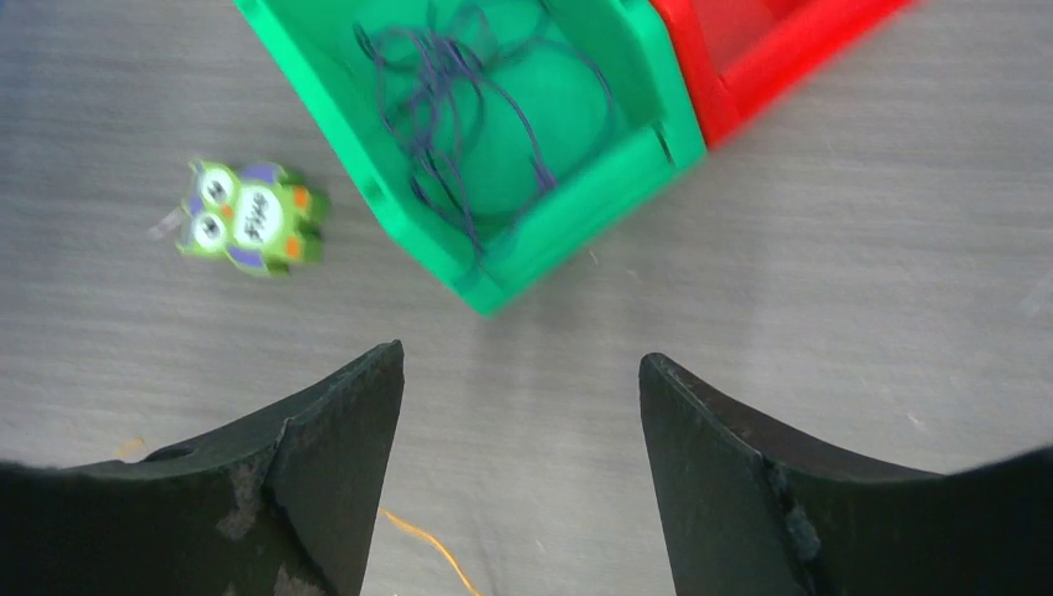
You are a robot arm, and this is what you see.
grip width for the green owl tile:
0.070 m
